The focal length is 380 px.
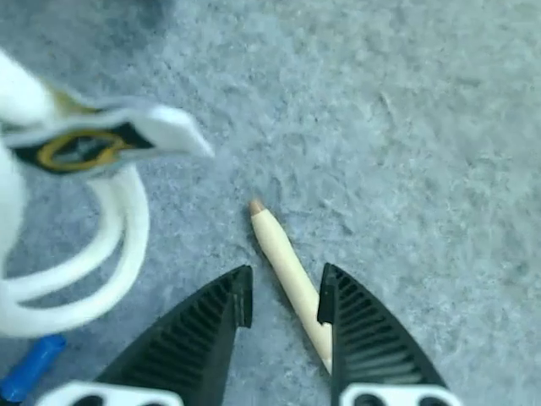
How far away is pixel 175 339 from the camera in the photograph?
0.303ft

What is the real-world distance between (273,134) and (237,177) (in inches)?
0.92

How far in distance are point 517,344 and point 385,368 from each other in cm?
11.8

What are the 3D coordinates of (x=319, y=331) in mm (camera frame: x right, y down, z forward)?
(15, 50, 149)

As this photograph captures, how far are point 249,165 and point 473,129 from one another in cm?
9.8

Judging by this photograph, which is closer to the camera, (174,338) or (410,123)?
(174,338)

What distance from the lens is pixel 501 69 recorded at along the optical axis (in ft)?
0.550

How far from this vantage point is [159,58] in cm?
15.5

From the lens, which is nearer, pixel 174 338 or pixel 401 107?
pixel 174 338

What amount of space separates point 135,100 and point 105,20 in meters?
0.034

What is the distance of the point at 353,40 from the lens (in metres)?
0.162

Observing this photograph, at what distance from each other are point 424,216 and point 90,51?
15.3 cm

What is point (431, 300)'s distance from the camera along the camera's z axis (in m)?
0.162

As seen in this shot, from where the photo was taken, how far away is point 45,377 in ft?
0.488

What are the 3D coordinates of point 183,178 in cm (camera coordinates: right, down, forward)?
(-3.9, -1.0, 15.5)

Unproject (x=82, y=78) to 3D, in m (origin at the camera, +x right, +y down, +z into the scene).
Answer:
(-0.079, -0.050, 0.152)

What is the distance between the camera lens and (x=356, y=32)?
0.162 m

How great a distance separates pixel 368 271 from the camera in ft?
0.526

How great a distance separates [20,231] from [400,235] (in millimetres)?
152

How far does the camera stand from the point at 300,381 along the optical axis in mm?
157

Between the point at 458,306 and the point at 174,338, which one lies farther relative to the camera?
the point at 458,306
